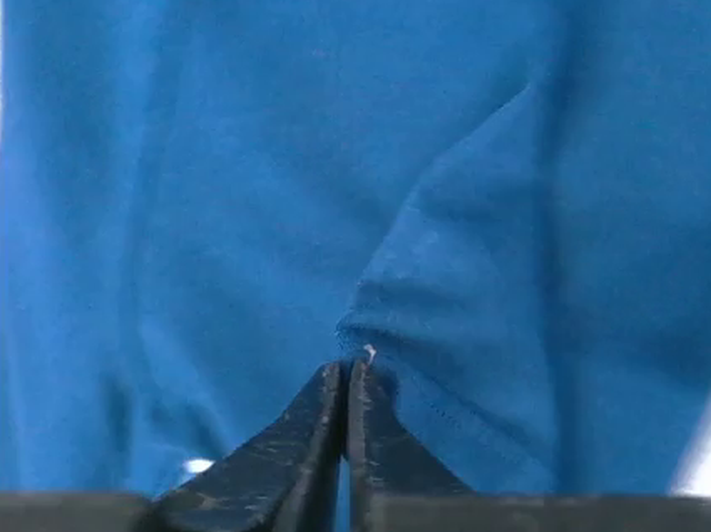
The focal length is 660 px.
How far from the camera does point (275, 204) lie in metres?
0.199

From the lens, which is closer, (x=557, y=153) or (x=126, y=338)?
(x=557, y=153)

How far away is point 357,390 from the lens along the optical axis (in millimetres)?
125

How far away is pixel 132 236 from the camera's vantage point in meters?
0.213

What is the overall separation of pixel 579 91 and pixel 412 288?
6.7 cm

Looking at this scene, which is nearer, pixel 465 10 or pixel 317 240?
pixel 465 10

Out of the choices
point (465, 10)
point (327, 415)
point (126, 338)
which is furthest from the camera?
point (126, 338)

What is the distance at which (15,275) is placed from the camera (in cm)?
22.2

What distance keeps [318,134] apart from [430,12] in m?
0.045

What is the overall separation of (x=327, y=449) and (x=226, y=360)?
124 millimetres

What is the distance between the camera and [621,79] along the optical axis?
6.48 inches

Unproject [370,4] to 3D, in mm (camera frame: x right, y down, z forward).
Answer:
(4, -70, 179)

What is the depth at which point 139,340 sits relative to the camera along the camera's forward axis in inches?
8.67

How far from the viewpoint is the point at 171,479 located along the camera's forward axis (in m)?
0.230

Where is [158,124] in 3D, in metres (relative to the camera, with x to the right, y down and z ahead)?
(-0.060, -0.043, 0.203)

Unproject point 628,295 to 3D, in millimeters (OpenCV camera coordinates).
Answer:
(75, 8, 178)

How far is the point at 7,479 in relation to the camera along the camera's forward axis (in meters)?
0.248

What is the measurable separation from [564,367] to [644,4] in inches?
3.81

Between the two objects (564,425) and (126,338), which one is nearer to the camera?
(564,425)

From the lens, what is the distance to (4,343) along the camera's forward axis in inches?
9.20

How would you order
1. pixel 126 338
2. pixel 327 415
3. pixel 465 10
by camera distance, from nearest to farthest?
pixel 327 415 < pixel 465 10 < pixel 126 338

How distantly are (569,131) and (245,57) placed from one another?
0.304ft

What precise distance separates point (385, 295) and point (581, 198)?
0.059m
